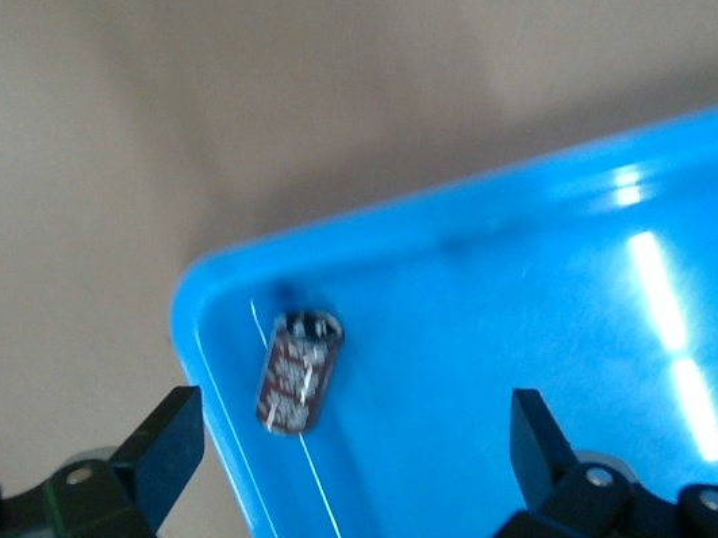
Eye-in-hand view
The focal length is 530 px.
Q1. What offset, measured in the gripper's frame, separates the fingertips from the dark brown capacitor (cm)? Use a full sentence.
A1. The hand-frame displacement from the fingertips to the dark brown capacitor is 2.4 cm left, 0.7 cm up and 5.2 cm forward.

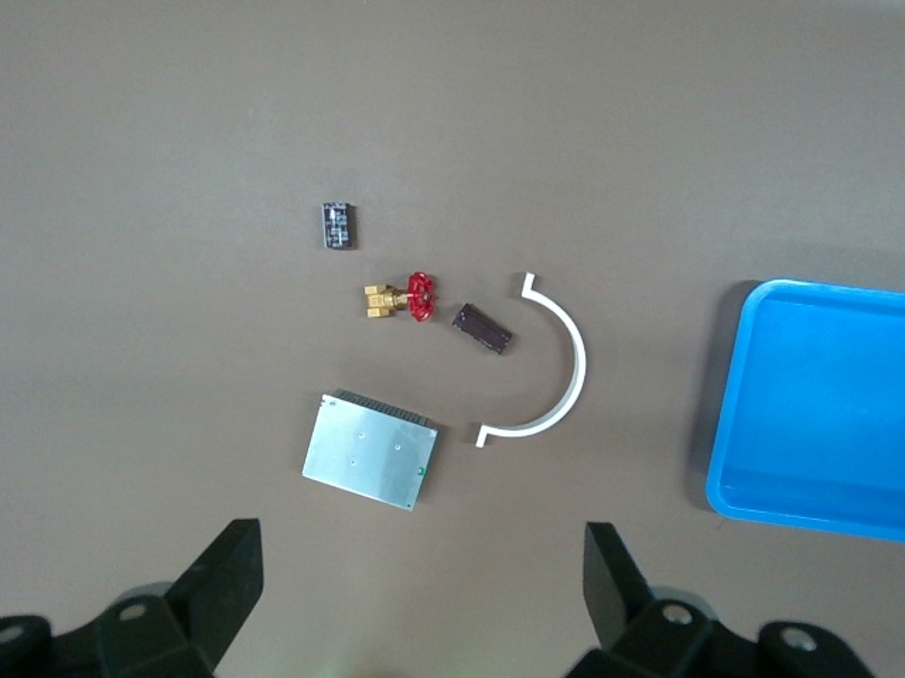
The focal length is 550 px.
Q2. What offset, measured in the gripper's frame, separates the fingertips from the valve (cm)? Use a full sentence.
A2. The hand-frame displacement from the fingertips to the valve is 6.7 cm left, 7.3 cm up and 42.8 cm forward.

